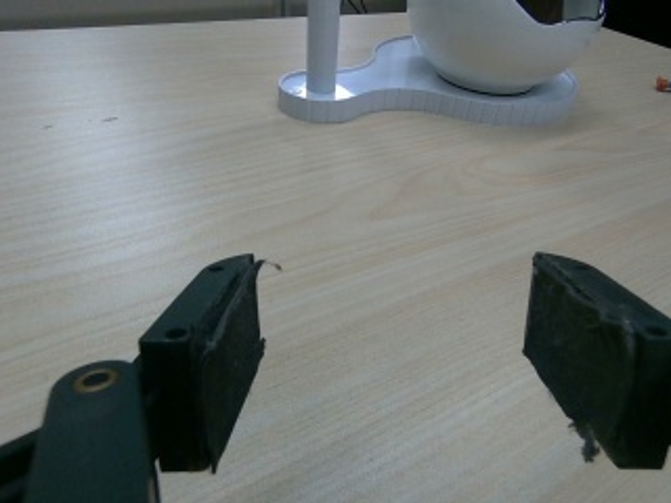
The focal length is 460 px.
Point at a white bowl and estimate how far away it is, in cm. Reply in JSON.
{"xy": [495, 51], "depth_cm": 29.0}
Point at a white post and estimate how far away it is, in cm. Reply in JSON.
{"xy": [326, 22], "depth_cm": 27.9}
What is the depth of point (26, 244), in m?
0.184
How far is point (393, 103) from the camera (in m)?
0.323
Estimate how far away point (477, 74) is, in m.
0.313
